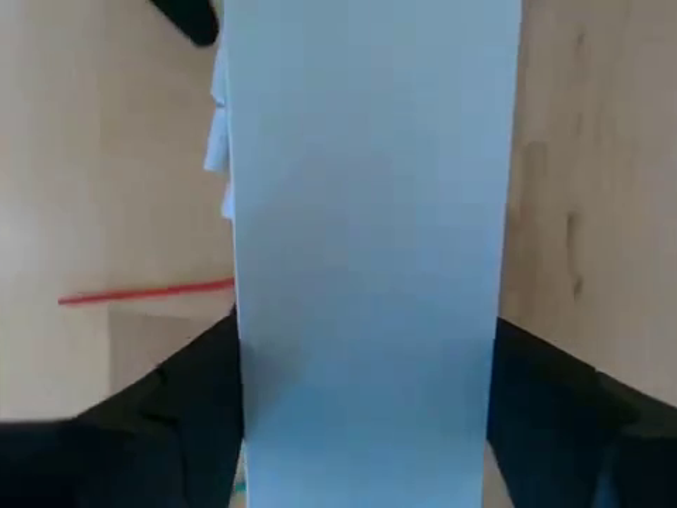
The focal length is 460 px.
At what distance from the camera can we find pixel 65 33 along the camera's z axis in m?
0.136

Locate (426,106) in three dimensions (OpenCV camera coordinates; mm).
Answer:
(15, -25, 78)

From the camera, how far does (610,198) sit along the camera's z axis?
4.70 inches

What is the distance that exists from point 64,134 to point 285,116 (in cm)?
10.0

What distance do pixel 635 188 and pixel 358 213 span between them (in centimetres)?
8.2

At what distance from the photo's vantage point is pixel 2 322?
152 millimetres

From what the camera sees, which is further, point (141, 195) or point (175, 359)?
point (141, 195)

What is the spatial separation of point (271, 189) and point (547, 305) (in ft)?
0.281

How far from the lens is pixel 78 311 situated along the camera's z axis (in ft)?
0.482

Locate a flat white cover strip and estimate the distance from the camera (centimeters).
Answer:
(368,212), 8.0 centimeters

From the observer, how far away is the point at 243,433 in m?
0.086

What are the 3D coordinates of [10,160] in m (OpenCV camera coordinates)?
(-0.106, -0.030, 0.144)

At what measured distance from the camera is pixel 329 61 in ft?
0.249

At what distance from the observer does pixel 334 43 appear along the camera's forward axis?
0.247 feet

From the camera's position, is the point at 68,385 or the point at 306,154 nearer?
the point at 306,154

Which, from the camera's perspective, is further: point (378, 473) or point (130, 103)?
point (130, 103)

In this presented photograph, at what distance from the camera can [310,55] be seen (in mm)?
76
